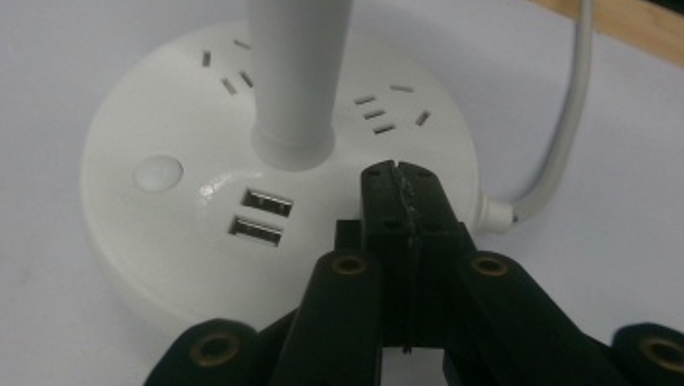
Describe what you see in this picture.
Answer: A black gripper reaches in from the bottom of the view over a round white base with a white post rising from it. The base has slots for plugs, two USB ports and a round button, and a pale cord comes out of its right side. It sits on a plain, light-coloured surface, with a bit of wood showing in the top right corner.
What is the Euclidean distance between the round button located at (157, 174) and pixel (312, 12), in metres? A rough figure will do.
Answer: 0.06 meters
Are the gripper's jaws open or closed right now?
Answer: Closed, or very nearly so.
distance from camera to pixel (161, 141), in metres? A rough figure will do.
Answer: 0.12 meters
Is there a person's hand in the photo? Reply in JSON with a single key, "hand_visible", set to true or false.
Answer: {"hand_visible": false}
